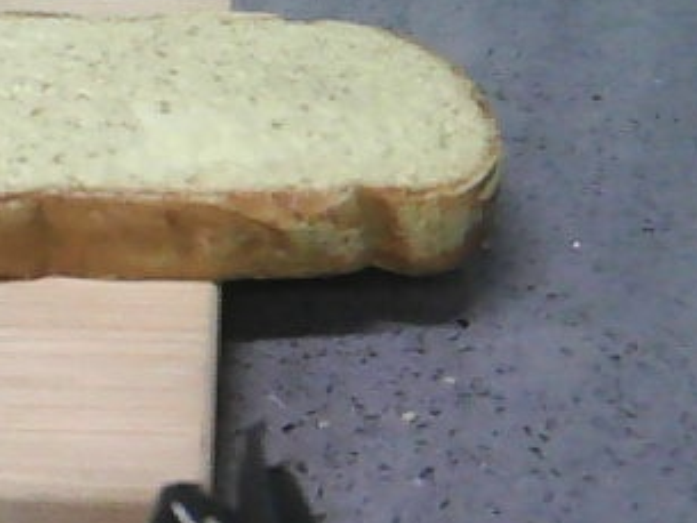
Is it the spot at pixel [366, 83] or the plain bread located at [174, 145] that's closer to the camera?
the plain bread located at [174, 145]
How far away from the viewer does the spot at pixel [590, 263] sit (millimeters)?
282 millimeters
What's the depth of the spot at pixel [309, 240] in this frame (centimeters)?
23.5 centimeters
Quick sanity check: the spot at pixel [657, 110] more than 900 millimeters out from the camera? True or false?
false
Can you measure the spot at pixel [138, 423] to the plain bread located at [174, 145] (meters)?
0.076 meters
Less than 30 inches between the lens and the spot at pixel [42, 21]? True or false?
true
